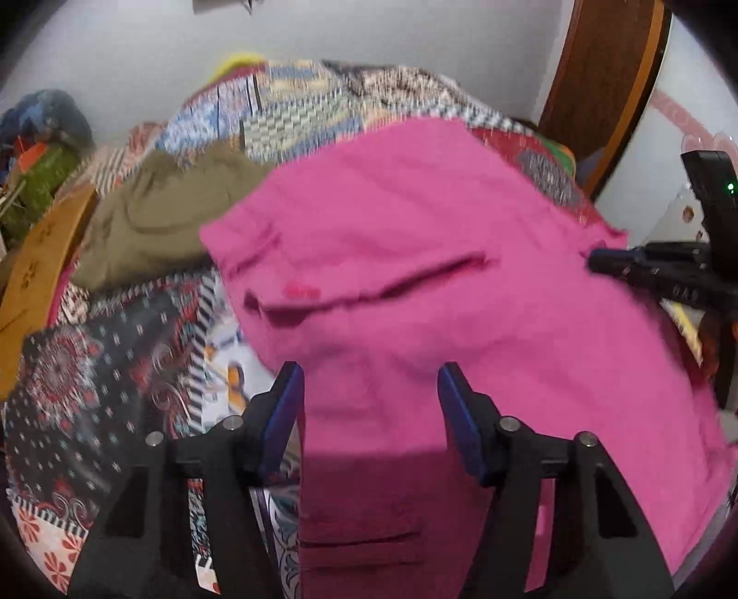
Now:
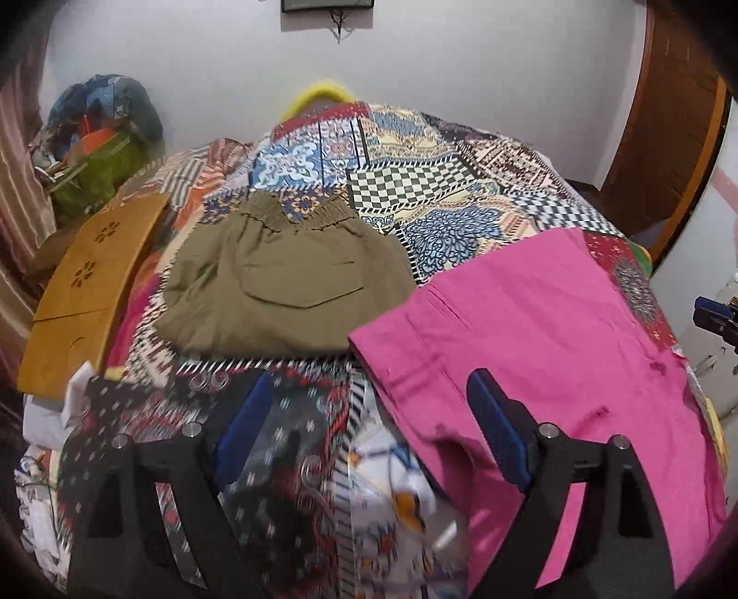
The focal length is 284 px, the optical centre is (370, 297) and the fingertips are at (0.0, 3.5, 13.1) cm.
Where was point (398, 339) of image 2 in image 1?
[236, 226]
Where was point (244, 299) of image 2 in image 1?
[131, 234]
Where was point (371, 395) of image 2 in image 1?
[221, 285]
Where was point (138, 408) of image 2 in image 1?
[50, 341]
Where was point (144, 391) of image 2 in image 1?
[56, 326]
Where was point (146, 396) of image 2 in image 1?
[57, 328]
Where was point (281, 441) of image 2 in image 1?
[140, 336]
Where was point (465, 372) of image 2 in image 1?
[297, 240]
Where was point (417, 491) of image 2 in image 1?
[241, 363]
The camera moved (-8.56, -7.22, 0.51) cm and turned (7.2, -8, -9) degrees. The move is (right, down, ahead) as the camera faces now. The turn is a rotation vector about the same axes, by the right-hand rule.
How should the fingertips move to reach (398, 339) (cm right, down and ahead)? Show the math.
Same point in image 1: (236, 226)
Lens distortion: too large to triangulate
Estimated depth ≈ 20.4 cm
Right of the camera = (x - centre x) × depth / focal length = (398 - 370) × 20.4 / 284 = 2.0 cm
Down from the camera = (y - centre y) × depth / focal length = (339 - 297) × 20.4 / 284 = 3.0 cm
From the fingertips = (right, down, depth) - fingertips = (2.0, 3.0, 20.4) - (0.0, 3.5, 13.1) = (2.0, -0.5, 7.3) cm
Between the fingers? no
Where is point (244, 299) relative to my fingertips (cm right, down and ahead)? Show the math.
Same point in image 1: (131, 234)
Lens distortion: too large to triangulate
Estimated depth ≈ 23.2 cm
Right of the camera ≈ -11.1 cm
Down from the camera ≈ 0.2 cm
From the fingertips = (right, down, depth) - fingertips = (-11.1, 0.2, 23.2) - (0.0, 3.5, 13.1) = (-11.1, -3.3, 10.1) cm
Between the fingers? no
